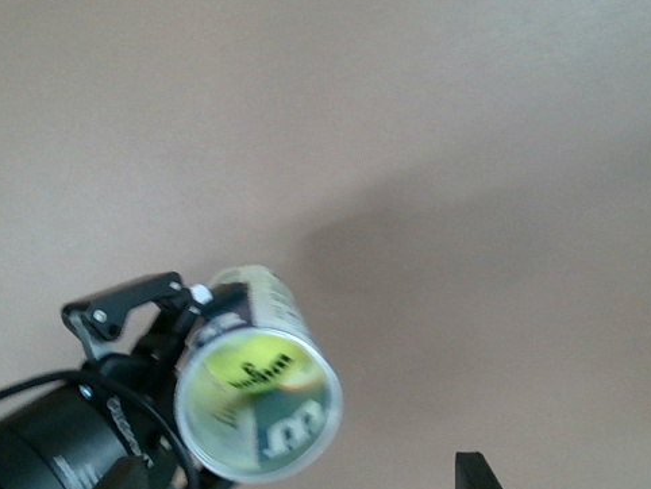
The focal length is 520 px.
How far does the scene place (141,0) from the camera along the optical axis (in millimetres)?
470

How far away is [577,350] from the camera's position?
476 millimetres

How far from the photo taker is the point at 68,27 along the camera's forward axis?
1.592ft

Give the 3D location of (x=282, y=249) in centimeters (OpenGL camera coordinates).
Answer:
(-4.0, -0.5, -50.2)

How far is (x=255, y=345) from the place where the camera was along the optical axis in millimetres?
257

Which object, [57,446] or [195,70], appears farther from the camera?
[195,70]

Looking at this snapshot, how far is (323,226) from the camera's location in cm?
49.0

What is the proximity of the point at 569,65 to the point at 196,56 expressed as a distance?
31.6cm

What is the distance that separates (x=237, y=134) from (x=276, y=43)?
8.5cm

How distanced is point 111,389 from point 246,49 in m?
0.327

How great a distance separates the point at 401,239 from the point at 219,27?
24.5 centimetres

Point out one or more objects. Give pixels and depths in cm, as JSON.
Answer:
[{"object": "yellow-green tennis ball", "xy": [247, 361], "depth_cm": 26.5}]

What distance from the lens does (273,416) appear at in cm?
27.0

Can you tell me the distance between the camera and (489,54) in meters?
0.433

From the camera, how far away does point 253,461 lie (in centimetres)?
25.5

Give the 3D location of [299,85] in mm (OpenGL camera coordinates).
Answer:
(-23, 138, -464)

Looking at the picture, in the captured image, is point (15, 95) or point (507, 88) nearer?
point (507, 88)

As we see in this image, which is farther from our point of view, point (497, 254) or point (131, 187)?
point (131, 187)
